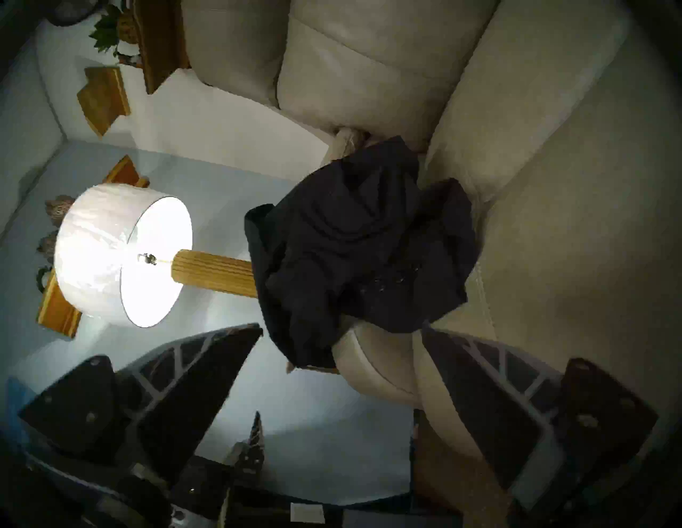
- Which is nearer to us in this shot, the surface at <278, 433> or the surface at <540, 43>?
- The nearer one is the surface at <540, 43>.
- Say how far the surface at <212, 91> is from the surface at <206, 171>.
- Approximately 50.4cm.
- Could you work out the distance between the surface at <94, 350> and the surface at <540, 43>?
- Estimated: 157.5cm.
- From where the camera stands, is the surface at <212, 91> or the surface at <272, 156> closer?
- The surface at <212, 91> is the nearer one.
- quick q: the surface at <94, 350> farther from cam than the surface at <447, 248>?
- Yes
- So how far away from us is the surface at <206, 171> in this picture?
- 149.1cm or so.
